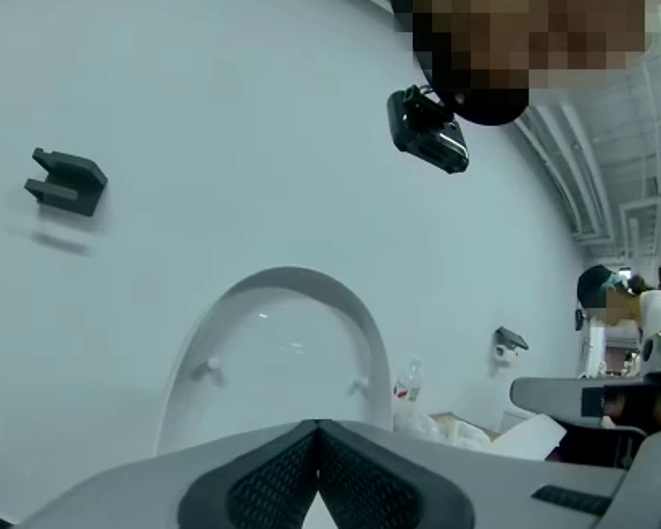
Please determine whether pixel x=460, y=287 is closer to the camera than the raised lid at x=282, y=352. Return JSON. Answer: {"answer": false}
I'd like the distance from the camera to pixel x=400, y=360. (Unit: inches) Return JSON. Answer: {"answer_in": 26.0}
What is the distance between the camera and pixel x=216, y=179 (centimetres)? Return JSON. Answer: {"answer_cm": 55.9}
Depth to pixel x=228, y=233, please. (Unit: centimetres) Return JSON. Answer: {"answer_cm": 55.4}
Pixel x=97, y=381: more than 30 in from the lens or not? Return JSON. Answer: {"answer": false}
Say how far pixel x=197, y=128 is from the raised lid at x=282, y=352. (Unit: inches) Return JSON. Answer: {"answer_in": 23.5}
